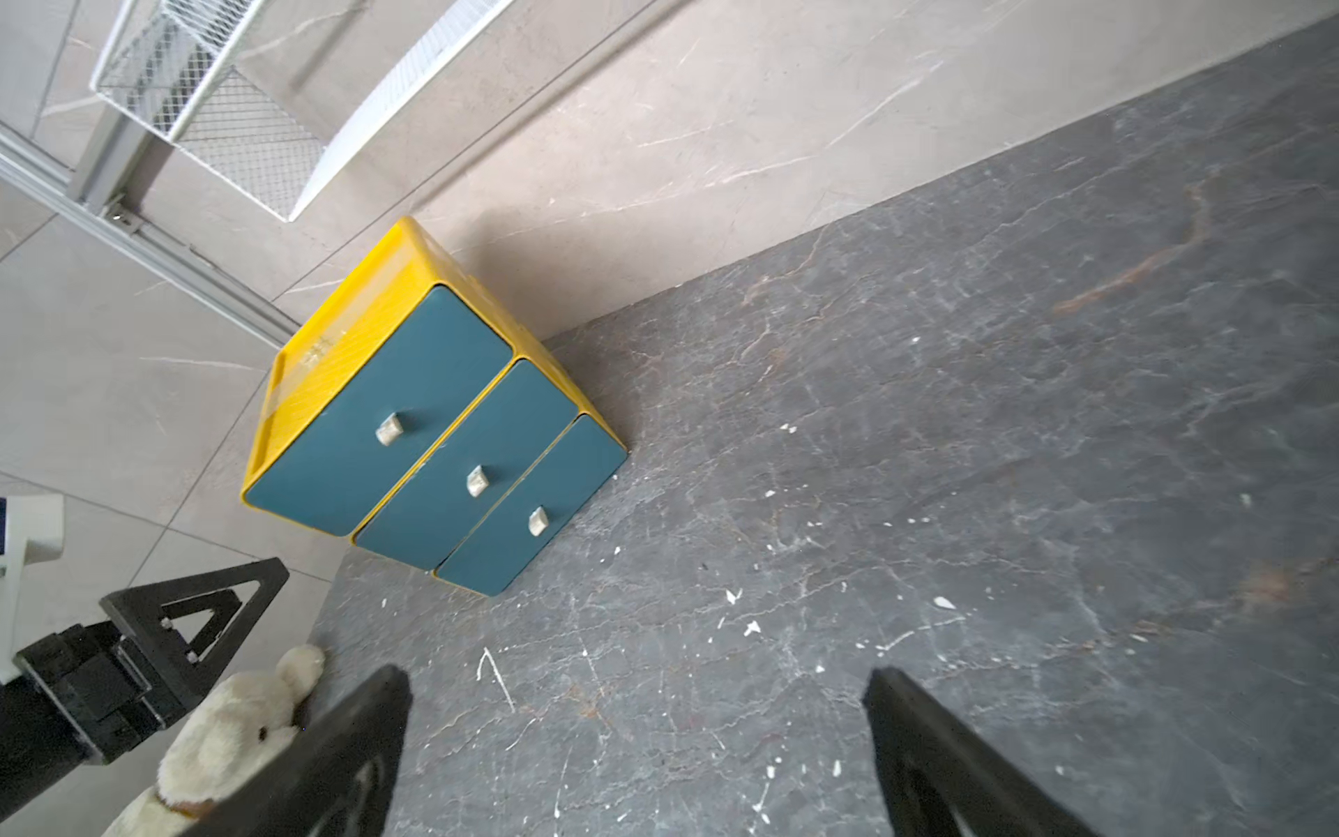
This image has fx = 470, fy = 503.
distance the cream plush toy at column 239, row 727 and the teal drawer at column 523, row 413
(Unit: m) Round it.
0.41 m
